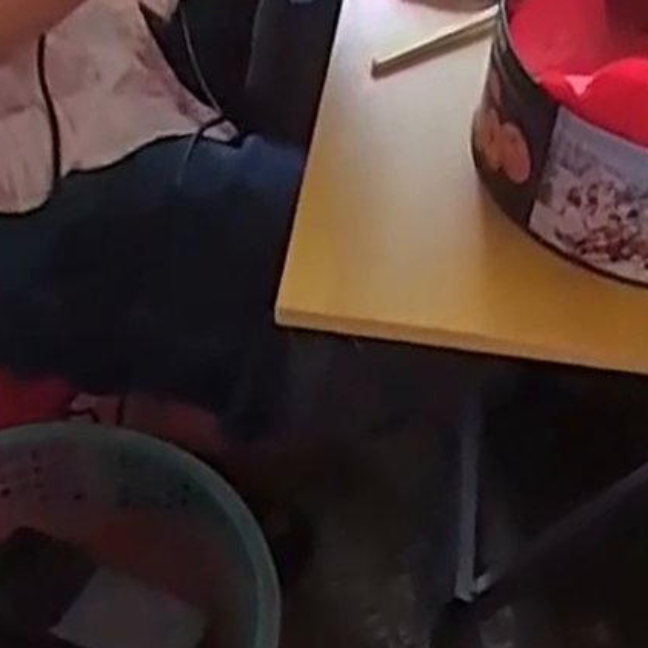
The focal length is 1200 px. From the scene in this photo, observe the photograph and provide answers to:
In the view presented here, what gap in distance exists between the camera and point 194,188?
2.344ft

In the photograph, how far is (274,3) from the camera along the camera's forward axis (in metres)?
0.802

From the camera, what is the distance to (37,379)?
2.520ft

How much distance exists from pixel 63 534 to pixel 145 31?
0.342m

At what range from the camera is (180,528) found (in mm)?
692

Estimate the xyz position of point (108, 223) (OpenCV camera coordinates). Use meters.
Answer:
(-0.123, -0.057, 0.697)

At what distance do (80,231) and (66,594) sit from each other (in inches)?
8.09

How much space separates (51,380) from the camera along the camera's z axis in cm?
77.0

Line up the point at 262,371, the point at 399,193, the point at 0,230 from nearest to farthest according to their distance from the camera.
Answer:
the point at 399,193 < the point at 0,230 < the point at 262,371

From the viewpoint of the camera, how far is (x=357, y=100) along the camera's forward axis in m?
0.648

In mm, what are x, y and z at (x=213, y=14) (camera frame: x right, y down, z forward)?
(-78, -218, 858)

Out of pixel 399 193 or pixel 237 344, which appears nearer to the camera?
pixel 399 193

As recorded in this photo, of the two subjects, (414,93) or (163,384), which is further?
(163,384)

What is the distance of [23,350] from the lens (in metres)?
0.753

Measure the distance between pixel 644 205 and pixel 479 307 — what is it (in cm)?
9.7

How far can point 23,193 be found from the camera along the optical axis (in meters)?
0.661

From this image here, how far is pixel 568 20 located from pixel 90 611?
411mm

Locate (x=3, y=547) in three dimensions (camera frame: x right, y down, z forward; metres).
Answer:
(-0.185, 0.129, 0.698)

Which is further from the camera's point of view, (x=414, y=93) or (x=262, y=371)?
(x=262, y=371)

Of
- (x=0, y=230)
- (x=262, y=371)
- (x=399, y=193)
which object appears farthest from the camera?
(x=262, y=371)

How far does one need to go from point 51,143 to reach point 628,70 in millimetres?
337

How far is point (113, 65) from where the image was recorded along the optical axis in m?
0.734

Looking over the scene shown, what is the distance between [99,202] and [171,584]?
8.70 inches
